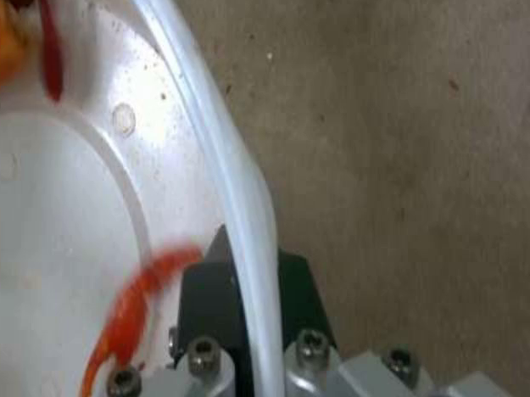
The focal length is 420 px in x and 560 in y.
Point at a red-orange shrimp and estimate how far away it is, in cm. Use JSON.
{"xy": [120, 336], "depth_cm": 19.3}
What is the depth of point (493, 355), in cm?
65.2
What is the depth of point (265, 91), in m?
0.73
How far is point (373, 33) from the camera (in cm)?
66.1
